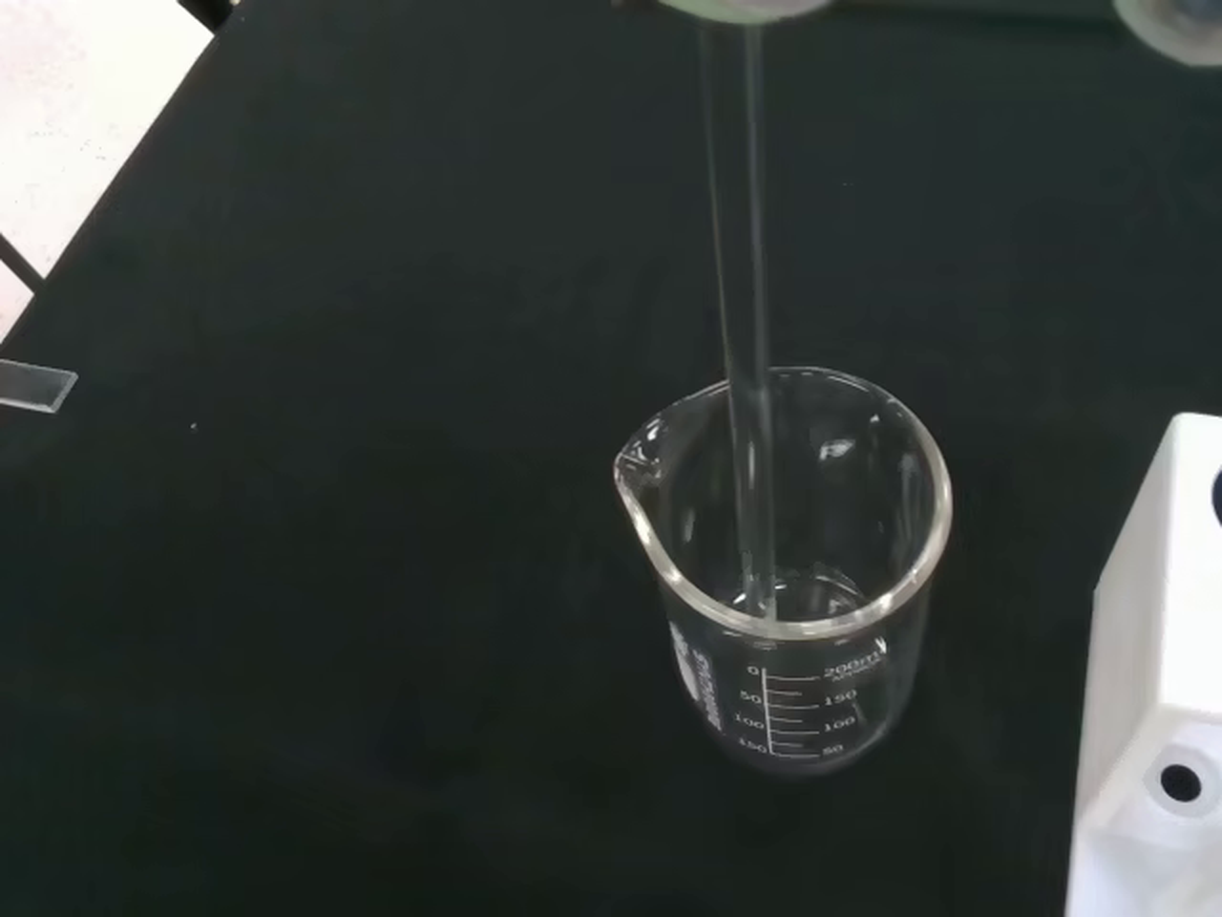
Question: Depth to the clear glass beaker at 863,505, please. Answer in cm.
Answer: 28.5

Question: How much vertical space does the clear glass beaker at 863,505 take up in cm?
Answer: 9.8

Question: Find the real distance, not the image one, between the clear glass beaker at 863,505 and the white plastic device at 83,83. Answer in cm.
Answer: 188.8

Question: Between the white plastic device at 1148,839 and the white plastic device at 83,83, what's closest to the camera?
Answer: white plastic device at 1148,839

